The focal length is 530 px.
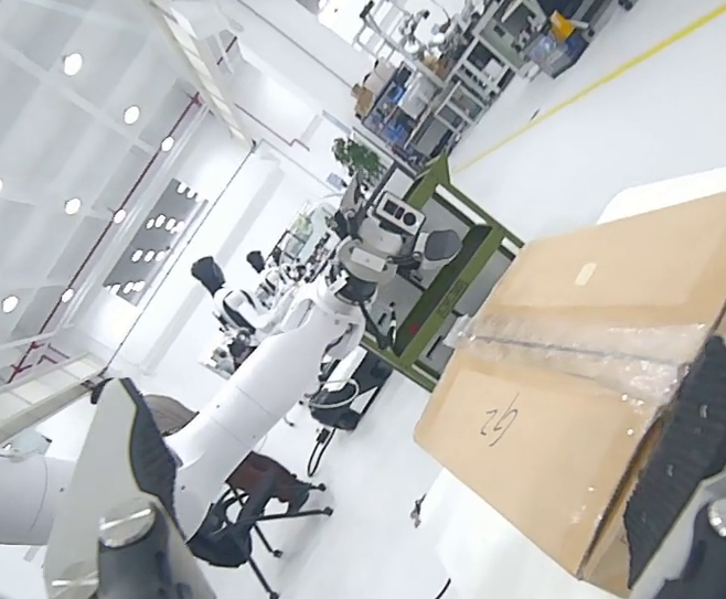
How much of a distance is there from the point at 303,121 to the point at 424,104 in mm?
1207

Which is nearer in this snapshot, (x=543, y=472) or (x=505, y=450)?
(x=543, y=472)

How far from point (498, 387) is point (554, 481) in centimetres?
14.2

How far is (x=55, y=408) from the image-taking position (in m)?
5.440

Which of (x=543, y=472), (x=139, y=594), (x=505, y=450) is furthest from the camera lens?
(x=505, y=450)

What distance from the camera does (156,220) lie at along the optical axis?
18.836ft

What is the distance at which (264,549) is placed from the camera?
357.7 centimetres

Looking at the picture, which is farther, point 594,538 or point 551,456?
point 551,456

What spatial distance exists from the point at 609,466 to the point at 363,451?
3.053 meters

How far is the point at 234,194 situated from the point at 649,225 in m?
5.570

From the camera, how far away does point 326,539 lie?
9.339 ft

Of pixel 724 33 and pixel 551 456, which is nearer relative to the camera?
pixel 551 456

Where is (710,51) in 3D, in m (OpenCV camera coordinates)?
(1.584, -1.161, 2.306)

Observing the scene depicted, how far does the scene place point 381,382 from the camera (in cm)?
356.9

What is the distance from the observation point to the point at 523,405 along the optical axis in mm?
372

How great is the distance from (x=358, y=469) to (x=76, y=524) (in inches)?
123.86

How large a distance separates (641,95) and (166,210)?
181.94 inches

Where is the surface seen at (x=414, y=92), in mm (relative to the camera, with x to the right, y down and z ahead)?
(472, -1998, 5276)

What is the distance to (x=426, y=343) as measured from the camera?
1.961 m

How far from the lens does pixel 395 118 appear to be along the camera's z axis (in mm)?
5317

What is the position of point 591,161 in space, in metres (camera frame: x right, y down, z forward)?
(1.203, -0.740, 2.759)

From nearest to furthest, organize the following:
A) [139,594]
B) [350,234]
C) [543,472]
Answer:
[139,594] → [543,472] → [350,234]

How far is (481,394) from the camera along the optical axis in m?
0.453
